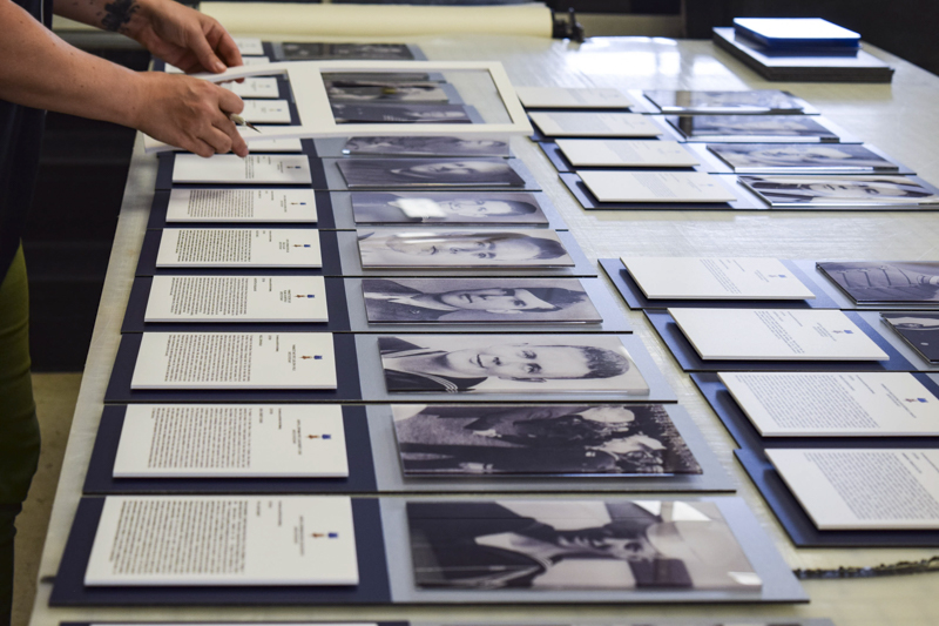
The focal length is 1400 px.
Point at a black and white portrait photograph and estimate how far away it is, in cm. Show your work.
Position in the image: (576, 545)
Opposite edges: (411, 542), (745, 556)
Size in pixels = sqrt((745 - 411)^2 + (556 - 542)^2) = 334 px
True size: about 25.2 cm
Distance = focal length * true size / size in pixels = 1400 * 25.2 / 334 = 105.6 cm
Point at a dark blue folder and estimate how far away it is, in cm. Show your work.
Position in the image: (223, 594)
Opposite edges: (56, 576), (385, 571)
Size in pixels = sqrt((385 - 56)^2 + (576 - 571)^2) = 329 px
True size: about 23.6 cm
Distance = focal length * true size / size in pixels = 1400 * 23.6 / 329 = 100.4 cm
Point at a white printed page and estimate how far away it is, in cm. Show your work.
Position in the image: (223, 540)
Opposite edges: (94, 543), (355, 538)
Size in pixels = sqrt((355 - 94)^2 + (543 - 538)^2) = 261 px
True size: about 19.2 cm
Distance = focal length * true size / size in pixels = 1400 * 19.2 / 261 = 103.0 cm
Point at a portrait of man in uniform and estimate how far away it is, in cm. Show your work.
Position in the image: (507, 363)
Opposite edges: (383, 361), (636, 368)
Size in pixels = sqrt((636 - 383)^2 + (368 - 361)^2) = 253 px
True size: about 23.2 cm
Distance = focal length * true size / size in pixels = 1400 * 23.2 / 253 = 128.4 cm
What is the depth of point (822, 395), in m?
1.262
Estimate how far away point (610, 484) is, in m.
1.129
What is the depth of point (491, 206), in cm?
165.8
